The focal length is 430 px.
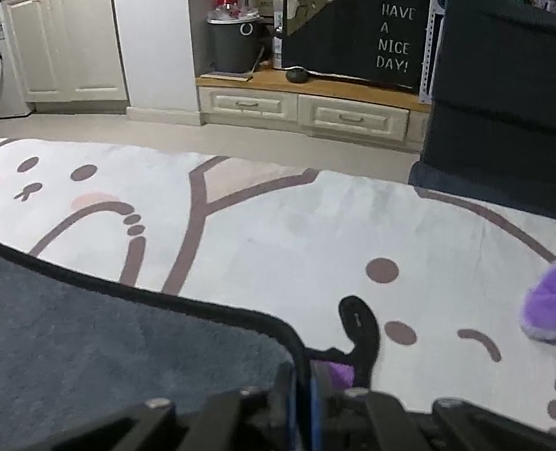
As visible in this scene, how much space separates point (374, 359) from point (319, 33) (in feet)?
5.850

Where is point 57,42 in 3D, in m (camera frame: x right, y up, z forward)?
(-1.268, 1.081, 2.066)

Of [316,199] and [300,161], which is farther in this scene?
[300,161]

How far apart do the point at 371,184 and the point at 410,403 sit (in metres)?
0.178

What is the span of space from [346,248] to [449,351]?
9.2 cm

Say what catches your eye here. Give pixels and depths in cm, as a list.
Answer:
- dark blue folded chair (517,114): 78.2 cm
- towel (74,344): 18.5 cm

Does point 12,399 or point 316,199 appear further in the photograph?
point 316,199

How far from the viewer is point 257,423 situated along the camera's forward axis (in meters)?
0.087

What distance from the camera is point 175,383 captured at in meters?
0.168

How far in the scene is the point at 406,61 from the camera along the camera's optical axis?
5.435 ft

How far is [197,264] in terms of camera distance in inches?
10.04

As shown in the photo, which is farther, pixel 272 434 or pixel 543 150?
pixel 543 150

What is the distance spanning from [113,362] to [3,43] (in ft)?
9.296

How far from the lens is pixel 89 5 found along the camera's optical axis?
1.859 metres

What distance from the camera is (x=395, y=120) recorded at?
175.5 centimetres

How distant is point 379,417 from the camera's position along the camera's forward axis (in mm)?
79

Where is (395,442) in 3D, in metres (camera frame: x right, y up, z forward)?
(0.021, -0.038, 0.067)

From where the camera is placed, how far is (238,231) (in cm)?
27.7
